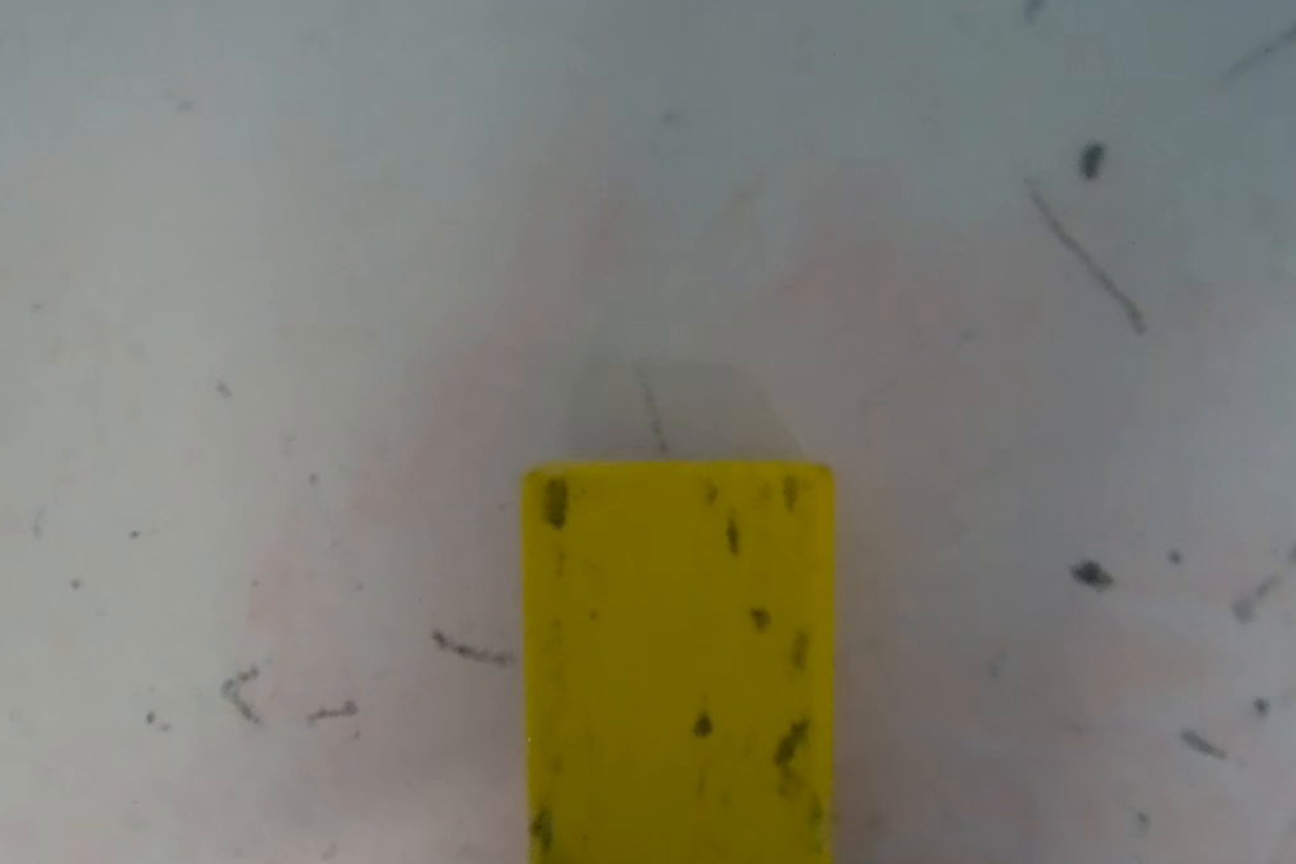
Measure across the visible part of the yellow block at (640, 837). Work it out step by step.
Physical size ≈ 2.7 cm
Opposite edges: (532, 839), (829, 836)
Size in the image = sqrt((829 - 532)^2 + (839 - 836)^2) = 297 px
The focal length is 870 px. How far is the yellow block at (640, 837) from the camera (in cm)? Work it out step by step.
Depth = focal length * physical size / size in the image = 870 * 2.7 / 297 = 7.9 cm
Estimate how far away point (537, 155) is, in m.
0.10
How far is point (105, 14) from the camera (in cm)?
10.5
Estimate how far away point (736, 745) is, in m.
0.08
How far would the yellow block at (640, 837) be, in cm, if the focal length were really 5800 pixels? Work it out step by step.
Depth = focal length * physical size / size in the image = 5800 * 2.7 / 297 = 52.7 cm
